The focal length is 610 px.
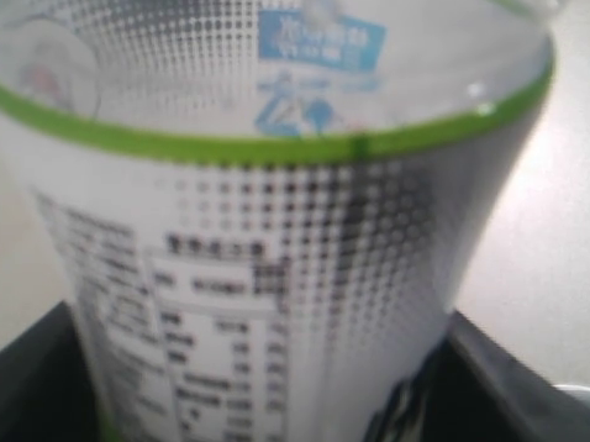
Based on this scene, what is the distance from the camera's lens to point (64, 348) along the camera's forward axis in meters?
0.091

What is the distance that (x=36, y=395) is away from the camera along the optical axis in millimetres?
81

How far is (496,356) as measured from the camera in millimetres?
94

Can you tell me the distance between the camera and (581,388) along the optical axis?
0.612 ft

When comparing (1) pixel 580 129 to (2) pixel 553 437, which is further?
(1) pixel 580 129

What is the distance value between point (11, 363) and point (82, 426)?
0.022m

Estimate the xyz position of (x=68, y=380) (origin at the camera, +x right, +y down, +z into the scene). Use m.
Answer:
(-0.034, 0.024, 0.093)

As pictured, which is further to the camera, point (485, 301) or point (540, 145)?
point (540, 145)

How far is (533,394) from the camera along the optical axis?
0.085 metres

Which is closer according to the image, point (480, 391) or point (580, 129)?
point (480, 391)

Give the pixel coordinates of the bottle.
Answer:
[259, 208]

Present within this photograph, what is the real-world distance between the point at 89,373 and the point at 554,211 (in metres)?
0.213

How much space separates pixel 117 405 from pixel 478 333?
57 mm

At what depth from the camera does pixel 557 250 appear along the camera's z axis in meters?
0.239

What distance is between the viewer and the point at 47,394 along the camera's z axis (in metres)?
0.085

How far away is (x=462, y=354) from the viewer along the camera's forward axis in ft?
0.309

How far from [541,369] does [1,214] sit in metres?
0.225

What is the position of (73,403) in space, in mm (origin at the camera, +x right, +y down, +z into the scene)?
(-35, 28, 96)
